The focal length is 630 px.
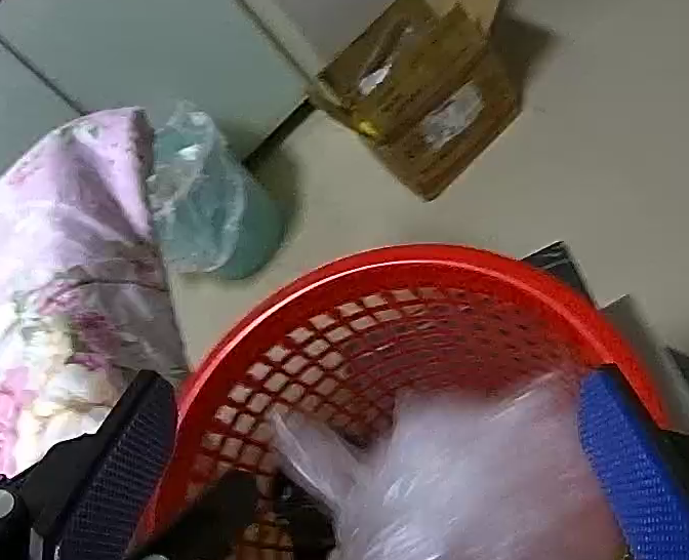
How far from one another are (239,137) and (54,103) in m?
0.422

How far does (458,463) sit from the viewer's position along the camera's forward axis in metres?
0.228

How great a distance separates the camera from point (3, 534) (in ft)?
0.233

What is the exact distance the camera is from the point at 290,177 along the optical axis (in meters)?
1.357

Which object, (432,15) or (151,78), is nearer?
(432,15)

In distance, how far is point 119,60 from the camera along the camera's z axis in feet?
3.658

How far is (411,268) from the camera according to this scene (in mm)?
239

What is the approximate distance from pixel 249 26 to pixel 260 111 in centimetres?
19.9

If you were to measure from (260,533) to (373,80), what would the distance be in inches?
35.28

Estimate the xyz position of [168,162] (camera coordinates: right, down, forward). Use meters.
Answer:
(-0.332, -0.216, 1.142)

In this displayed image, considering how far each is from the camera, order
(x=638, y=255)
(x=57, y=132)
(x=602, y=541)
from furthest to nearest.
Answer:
(x=638, y=255) > (x=57, y=132) > (x=602, y=541)

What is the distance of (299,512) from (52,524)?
22.2 cm

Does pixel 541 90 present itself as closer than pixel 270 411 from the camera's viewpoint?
No

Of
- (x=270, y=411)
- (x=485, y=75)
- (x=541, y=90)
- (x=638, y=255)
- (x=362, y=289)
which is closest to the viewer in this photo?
(x=362, y=289)

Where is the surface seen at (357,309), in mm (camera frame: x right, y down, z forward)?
(5, 12, 264)

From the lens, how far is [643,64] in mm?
1009

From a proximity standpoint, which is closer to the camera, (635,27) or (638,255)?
(638,255)

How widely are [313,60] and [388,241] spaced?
35.6 centimetres

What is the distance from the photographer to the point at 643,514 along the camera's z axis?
0.085m

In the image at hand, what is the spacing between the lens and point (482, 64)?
3.283 feet

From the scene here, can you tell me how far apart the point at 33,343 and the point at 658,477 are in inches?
12.88

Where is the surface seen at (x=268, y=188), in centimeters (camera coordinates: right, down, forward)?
(-16.9, -20.0, 137.7)

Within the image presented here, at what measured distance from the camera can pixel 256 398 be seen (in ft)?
0.904
